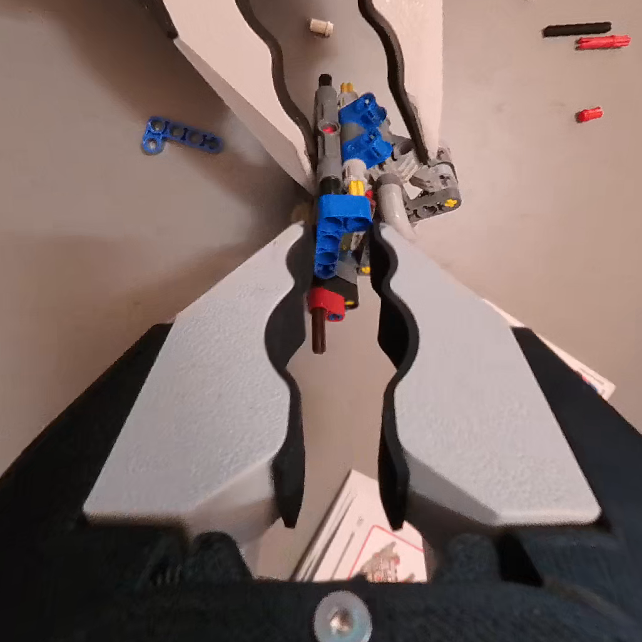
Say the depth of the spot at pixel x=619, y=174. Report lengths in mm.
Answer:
234
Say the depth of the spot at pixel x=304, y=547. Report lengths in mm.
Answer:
258
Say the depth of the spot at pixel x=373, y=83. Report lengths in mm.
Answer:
218
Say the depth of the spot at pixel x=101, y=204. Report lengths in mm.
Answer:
220
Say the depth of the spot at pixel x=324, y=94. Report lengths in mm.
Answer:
160
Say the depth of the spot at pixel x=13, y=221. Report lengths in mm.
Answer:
219
